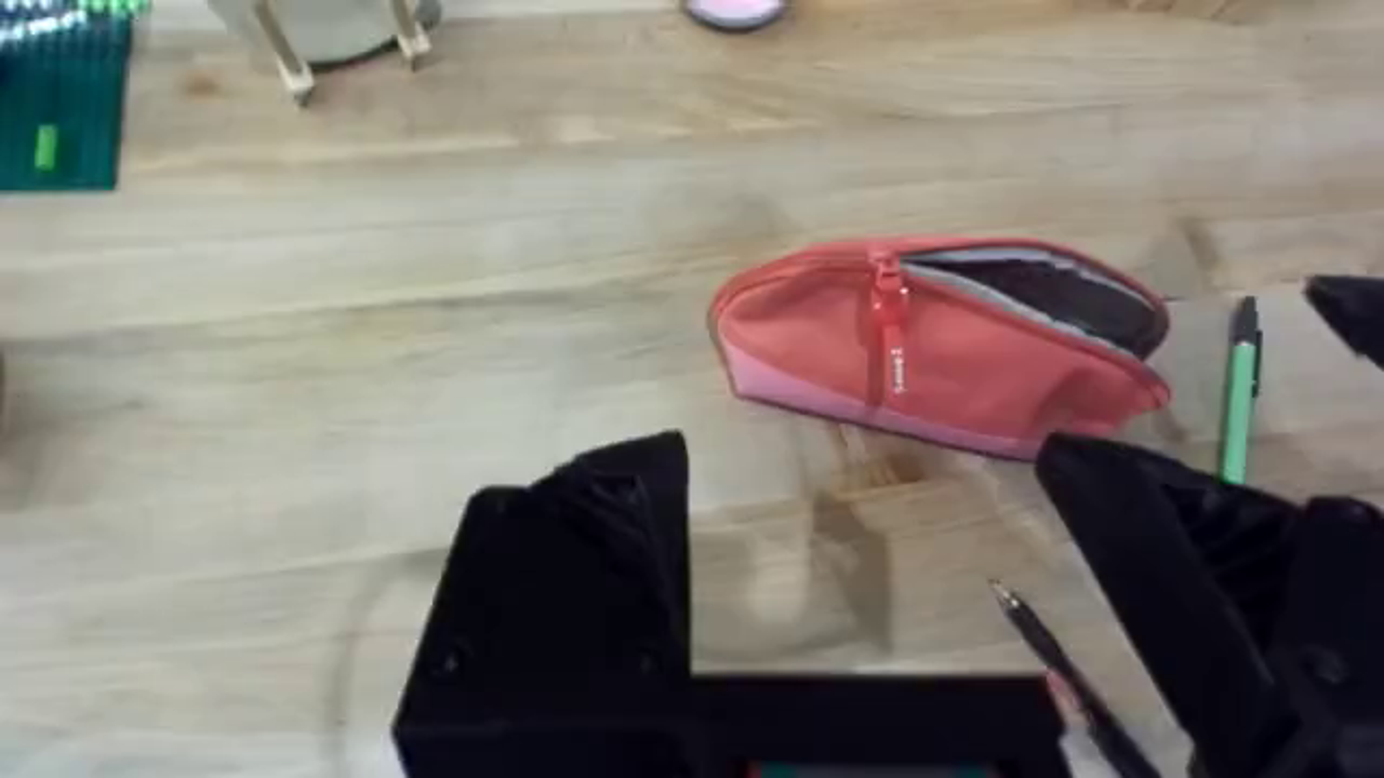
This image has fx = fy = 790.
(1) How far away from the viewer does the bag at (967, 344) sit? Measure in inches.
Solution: The estimated depth of the bag at (967, 344) from the camera is 15.1 in.
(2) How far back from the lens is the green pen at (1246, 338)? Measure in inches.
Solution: The z-distance from the camera to the green pen at (1246, 338) is 18.9 in.
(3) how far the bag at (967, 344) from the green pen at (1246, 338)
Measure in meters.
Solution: The real-world distance between the bag at (967, 344) and the green pen at (1246, 338) is approximately 0.227 m.
